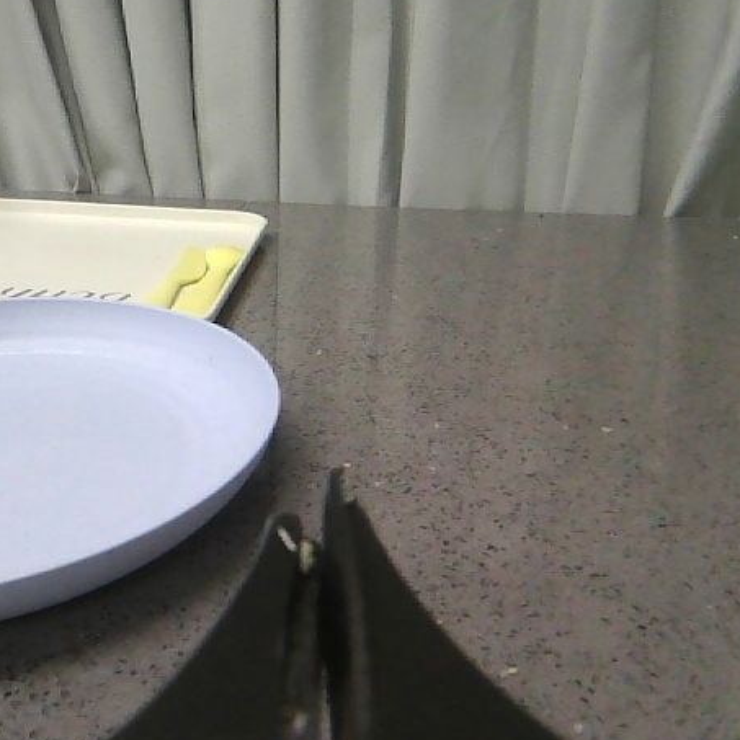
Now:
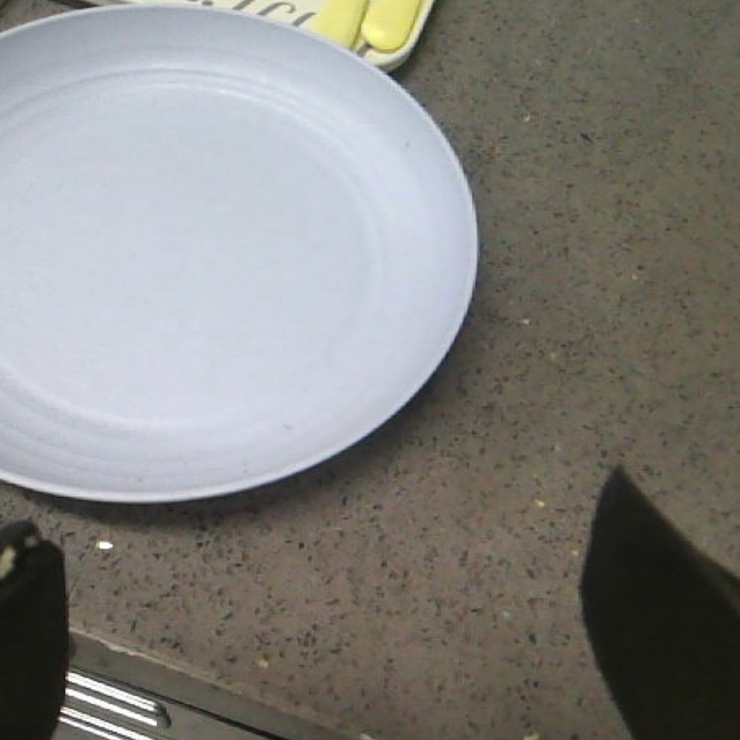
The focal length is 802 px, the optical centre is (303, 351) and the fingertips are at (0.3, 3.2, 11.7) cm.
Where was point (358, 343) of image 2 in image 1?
[183, 496]
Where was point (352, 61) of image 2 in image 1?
[157, 313]
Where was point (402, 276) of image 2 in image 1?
[221, 442]
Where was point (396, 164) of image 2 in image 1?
[204, 373]
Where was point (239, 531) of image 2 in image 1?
[58, 673]
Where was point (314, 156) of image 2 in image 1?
[132, 387]
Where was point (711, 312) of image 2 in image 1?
[511, 438]
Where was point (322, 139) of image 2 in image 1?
[139, 375]
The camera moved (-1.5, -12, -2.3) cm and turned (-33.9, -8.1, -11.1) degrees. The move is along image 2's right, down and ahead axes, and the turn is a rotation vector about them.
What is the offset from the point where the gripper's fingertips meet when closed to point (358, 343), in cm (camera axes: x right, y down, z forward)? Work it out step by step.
Match in image 1: (183, 496)
Lens distortion: small
Without the rotation = (183, 496) rotated by (33.9, 8.1, 11.1) degrees = (317, -14)
Shift in y = -14 - 343 = -357 px
Pixels from centre = -14 - 351 = -365 px
Depth = (focal length × move down - pixels from centre × move ahead) / shift = (802 × (-12) - (-365) × (-2.3)) / (-357) = (-9624 - 839.5) / (-357) = -10463.5 / (-357) = 29.3 cm
Right of the camera = (x - centre x) × depth / focal length = (358 - 303) × 29.3 / 802 = 2.0 cm
Down from the camera = (y - centre y) × depth / focal length = (343 - 351) × 29.3 / 802 = -0.3 cm
Offset = (right, down, depth) - fingertips = (2.0, -0.3, 29.3) - (0.3, 3.2, 11.7) = (1.7, -3.5, 17.6) cm
If I closed now, would that point be between the fingertips? no
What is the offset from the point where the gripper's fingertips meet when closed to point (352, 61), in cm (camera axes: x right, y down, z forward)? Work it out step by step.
Match in image 1: (157, 313)
Lens distortion: small
Without the rotation = (157, 313) rotated by (33.9, 8.1, 11.1) degrees = (320, -262)
Shift in y = -262 - 61 = -323 px
Pixels from centre = -262 - 351 = -613 px
Depth = (focal length × move down - pixels from centre × move ahead) / shift = (802 × (-12) - (-613) × (-2.3)) / (-323) = (-9624 - 1409.9) / (-323) = -11033.9 / (-323) = 34.2 cm
Right of the camera = (x - centre x) × depth / focal length = (352 - 303) × 34.2 / 802 = 2.1 cm
Down from the camera = (y - centre y) × depth / focal length = (61 - 351) × 34.2 / 802 = -12.4 cm
Offset = (right, down, depth) - fingertips = (2.1, -12.4, 34.2) - (0.3, 3.2, 11.7) = (1.8, -15.6, 22.5) cm
If I closed now, would that point be between the fingertips? no
